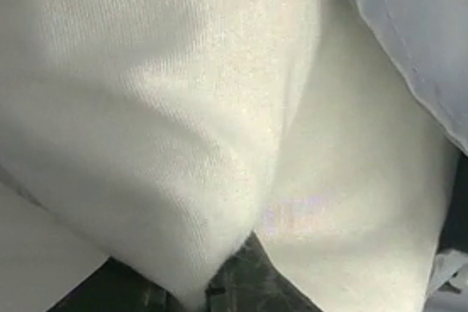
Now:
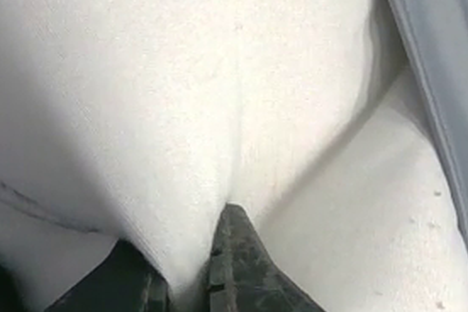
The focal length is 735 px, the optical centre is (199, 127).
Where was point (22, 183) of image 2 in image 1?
moved
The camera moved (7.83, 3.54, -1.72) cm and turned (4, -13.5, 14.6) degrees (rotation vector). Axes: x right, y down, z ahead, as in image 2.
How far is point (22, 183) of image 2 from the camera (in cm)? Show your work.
Same point in image 1: it moved, so can't triangulate
Depth by eye: about 11.3 cm
